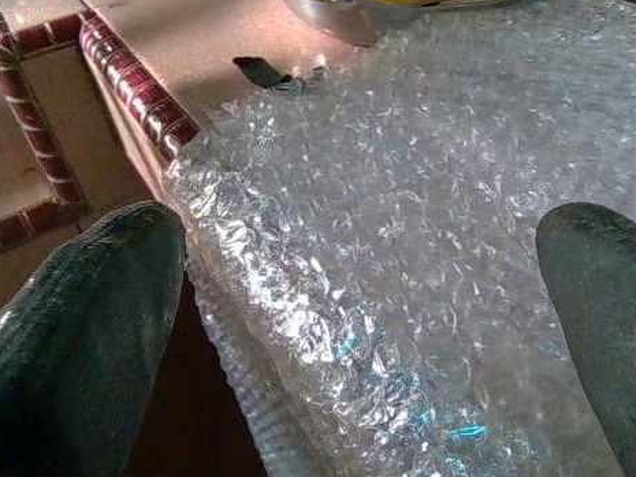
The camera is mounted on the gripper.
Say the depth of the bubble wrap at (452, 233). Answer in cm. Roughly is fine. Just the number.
14
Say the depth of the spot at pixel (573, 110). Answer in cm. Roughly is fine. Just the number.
16
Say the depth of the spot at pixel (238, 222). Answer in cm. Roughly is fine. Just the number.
16
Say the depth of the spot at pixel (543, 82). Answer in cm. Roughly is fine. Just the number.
18
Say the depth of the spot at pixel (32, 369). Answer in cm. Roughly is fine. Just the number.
6
